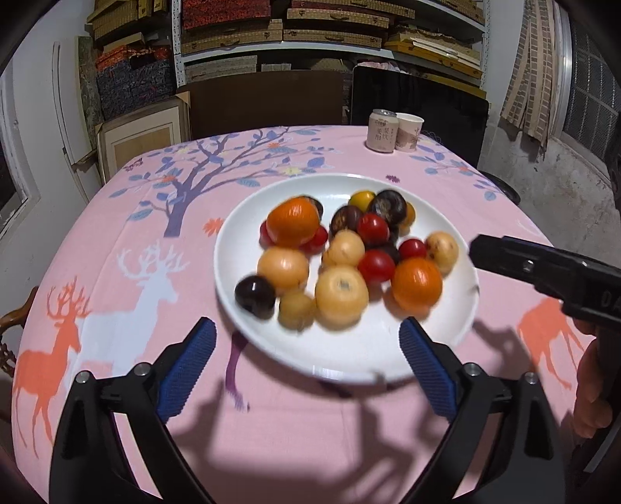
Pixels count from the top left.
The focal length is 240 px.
Between the spot at pixel (221, 104) and the spot at pixel (103, 286), the one lying at greater depth is the spot at pixel (221, 104).
The estimated distance from the spot at pixel (398, 273) to the spot at pixel (359, 439) is 13.2 cm.
Of the spot at pixel (359, 439) and the spot at pixel (200, 361), the camera is closer to the spot at pixel (200, 361).
The distance between the camera and the spot at pixel (156, 114) comes out to 91.7 cm.
Seen from the camera, the spot at pixel (345, 289) lies at a depth of 17.2 cm.
